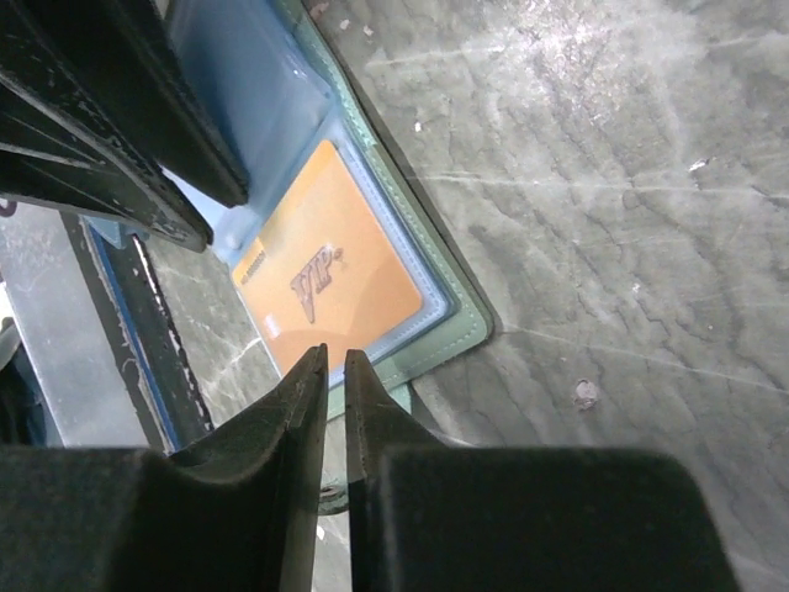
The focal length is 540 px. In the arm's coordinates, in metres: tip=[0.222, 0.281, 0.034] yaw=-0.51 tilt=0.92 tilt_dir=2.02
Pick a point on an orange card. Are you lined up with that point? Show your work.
Orange card: pixel (321, 278)
Where the gripper would land, going straight down: (374, 342)
Gap right in the image ~ -0.023 m
Gap up in the image ~ 0.014 m
Image right, in the arm's axes = (cos(yaw), sin(yaw)) = (cos(-0.51), sin(-0.51)) = (0.873, -0.488)
Image up, in the arm's axes = (-sin(yaw), cos(yaw)) = (0.488, 0.873)
Move = gap right * image right + gap up * image up = -0.023 * (0.873, -0.488) + 0.014 * (0.488, 0.873) = (-0.013, 0.023) m
Target = tip + move = (0.222, 0.281) + (-0.013, 0.023) = (0.209, 0.304) m
Length of the move = sqrt((-0.013)**2 + 0.023**2) = 0.026 m
Lined up (within 0.02 m)? 0.026 >= 0.02, so no
